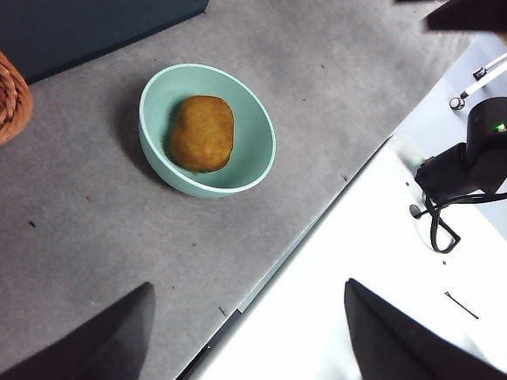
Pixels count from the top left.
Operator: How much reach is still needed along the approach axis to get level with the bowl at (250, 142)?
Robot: 25.7cm
